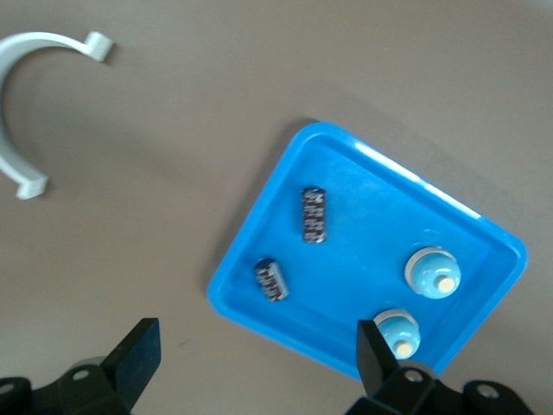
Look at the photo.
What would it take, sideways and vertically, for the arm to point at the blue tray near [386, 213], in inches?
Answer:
5.6 to the right and 1.4 up
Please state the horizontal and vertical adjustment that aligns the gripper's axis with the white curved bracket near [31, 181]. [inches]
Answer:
10.3 to the left and 3.0 up
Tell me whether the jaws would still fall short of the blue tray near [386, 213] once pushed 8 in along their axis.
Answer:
Yes.
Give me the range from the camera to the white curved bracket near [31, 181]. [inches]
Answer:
14.4
